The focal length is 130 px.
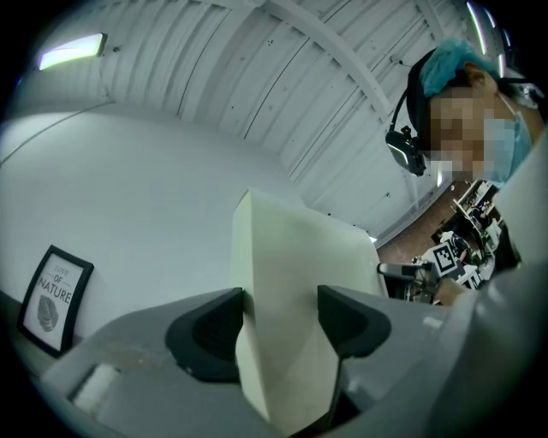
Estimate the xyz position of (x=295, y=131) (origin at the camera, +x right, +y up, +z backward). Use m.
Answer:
(0.195, 1.016, -1.247)

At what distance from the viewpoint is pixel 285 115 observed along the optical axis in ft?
3.63

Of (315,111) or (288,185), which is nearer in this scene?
(288,185)

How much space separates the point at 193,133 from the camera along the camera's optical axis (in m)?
0.72

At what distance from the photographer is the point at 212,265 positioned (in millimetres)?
299

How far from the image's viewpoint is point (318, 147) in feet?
4.71

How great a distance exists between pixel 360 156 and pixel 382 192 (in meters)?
1.28

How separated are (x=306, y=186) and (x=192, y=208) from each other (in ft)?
5.68

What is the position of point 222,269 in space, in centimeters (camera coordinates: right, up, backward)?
(-14.4, -12.1, -30.6)

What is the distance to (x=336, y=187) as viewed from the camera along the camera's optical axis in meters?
2.00

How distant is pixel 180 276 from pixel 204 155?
0.65 metres

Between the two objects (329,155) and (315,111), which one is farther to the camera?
(329,155)

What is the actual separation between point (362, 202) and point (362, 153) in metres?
1.16

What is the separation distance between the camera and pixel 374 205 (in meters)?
2.62

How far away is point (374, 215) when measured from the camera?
293.6 cm

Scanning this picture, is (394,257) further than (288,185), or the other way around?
(394,257)

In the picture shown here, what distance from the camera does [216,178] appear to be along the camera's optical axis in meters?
0.54
